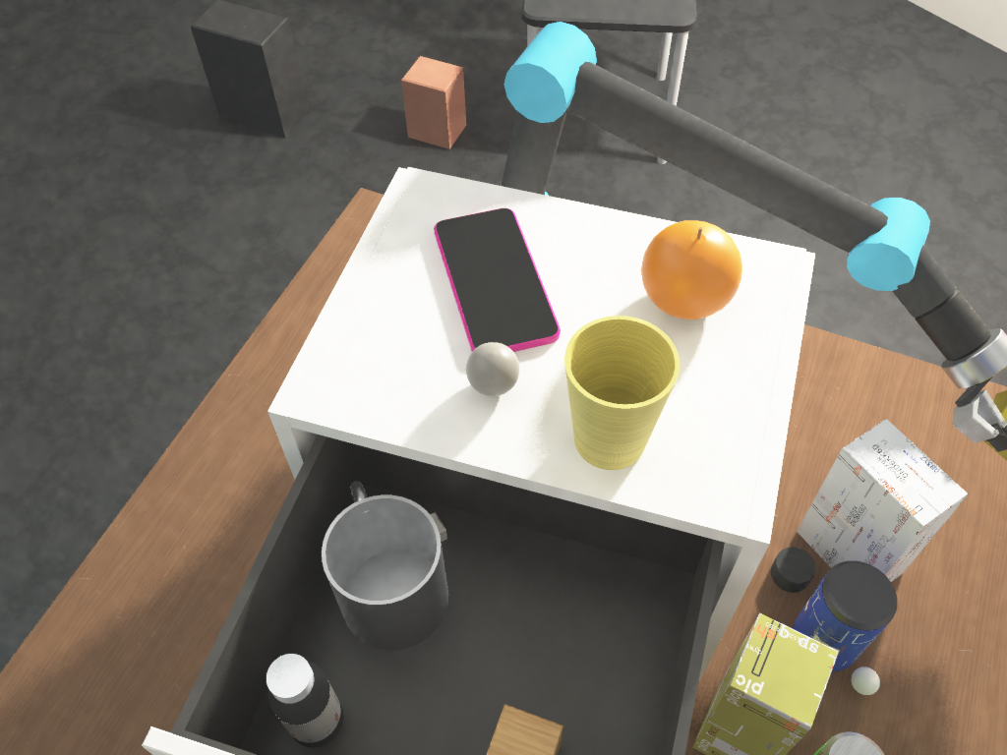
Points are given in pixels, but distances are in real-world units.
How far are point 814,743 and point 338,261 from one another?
80.0cm

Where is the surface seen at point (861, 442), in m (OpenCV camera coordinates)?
(0.332, 0.061, 0.869)

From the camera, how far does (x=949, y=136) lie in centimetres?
275.4

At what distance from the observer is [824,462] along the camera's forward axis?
105.9cm

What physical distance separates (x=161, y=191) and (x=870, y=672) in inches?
92.49

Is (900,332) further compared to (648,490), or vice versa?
(900,332)

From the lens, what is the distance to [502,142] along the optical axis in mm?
2763

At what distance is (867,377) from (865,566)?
1.105 feet

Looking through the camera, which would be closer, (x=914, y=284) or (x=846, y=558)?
(x=914, y=284)

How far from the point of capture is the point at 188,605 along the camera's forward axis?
97.1cm

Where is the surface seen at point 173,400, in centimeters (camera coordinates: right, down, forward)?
(-79.1, 5.5, 224.6)

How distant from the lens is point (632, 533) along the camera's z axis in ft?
2.504

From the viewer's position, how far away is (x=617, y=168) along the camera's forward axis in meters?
2.692

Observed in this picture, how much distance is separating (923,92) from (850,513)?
2.400 m

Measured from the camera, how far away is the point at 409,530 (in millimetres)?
764

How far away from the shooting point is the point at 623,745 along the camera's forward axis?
710 mm

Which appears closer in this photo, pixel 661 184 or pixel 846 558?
pixel 846 558
